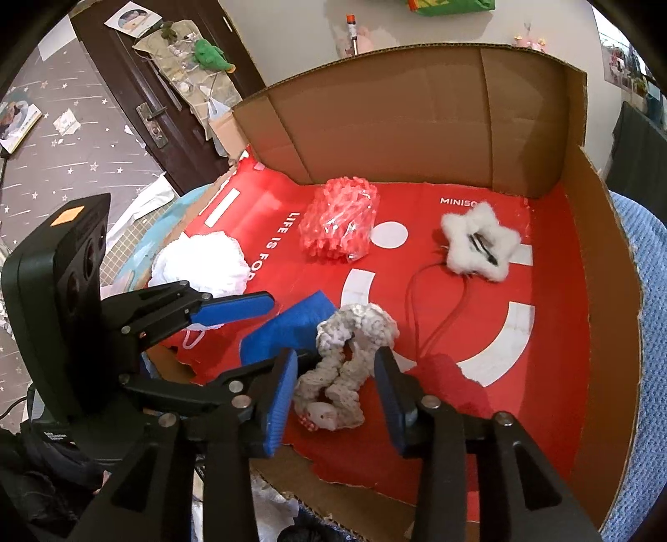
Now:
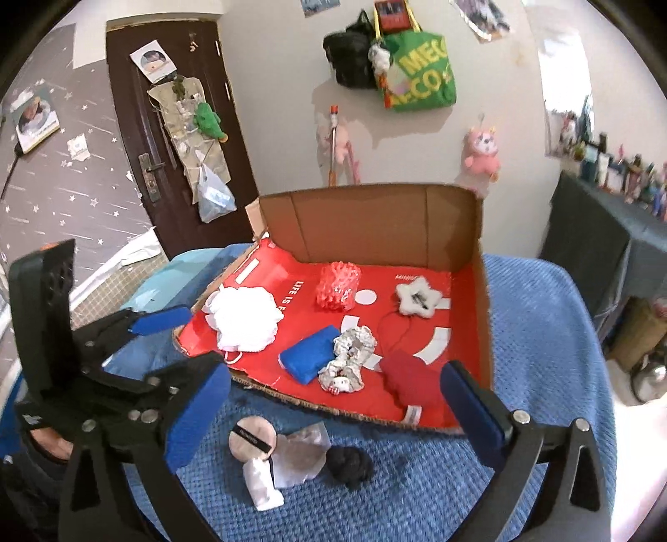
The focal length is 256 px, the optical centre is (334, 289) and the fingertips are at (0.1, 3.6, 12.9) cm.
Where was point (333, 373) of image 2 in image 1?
[310, 394]
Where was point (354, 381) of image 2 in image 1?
[346, 414]
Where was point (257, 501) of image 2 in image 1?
out of view
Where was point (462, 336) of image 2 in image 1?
[555, 325]
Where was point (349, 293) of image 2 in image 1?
[355, 231]
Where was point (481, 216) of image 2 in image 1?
[582, 104]
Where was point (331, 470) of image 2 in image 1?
out of view
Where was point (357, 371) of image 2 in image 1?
[352, 395]
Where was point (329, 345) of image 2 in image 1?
[312, 332]
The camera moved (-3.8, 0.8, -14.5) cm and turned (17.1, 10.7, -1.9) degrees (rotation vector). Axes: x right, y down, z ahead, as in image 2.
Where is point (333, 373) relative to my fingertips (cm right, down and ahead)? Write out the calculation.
In image 1: (310, 394)
Lens distortion: small
With the camera's turn undone = (310, 394) rotated by (-17.1, -10.7, 1.9) degrees = (244, 505)
Shift in y = 505 - 373 = 132 px
Pixels from centre = 505 - 289 = 216 px
Depth = (focal length * move down - pixels from centre * move ahead) / shift = (256 * 0.8 - 216 * (-14.5)) / 132 = (204.8 - (-3132)) / 132 = 3336.8 / 132 = 25.3 cm
Right of the camera ~ -0.1 cm
Down from the camera ~ 8.7 cm
From the fingertips = (right, down, depth) - fingertips = (-0.1, 8.7, 25.3) - (0.1, 3.6, 12.9) = (-0.2, 5.1, 12.4) cm
Between the fingers? no
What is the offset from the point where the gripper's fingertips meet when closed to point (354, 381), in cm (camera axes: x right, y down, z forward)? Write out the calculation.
In image 1: (346, 414)
Lens distortion: small
With the camera's turn undone = (346, 414) rotated by (-17.1, -10.7, 1.9) degrees = (288, 531)
Shift in y = 531 - 381 = 150 px
Pixels from centre = 531 - 289 = 242 px
Depth = (focal length * move down - pixels from centre * move ahead) / shift = (256 * 0.8 - 242 * (-14.5)) / 150 = (204.8 - (-3509)) / 150 = 3713.8 / 150 = 24.8 cm
Right of the camera ~ 2.1 cm
Down from the camera ~ 9.4 cm
From the fingertips = (right, down, depth) - fingertips = (2.1, 9.4, 24.8) - (0.1, 3.6, 12.9) = (2.0, 5.8, 11.9) cm
Between the fingers? no
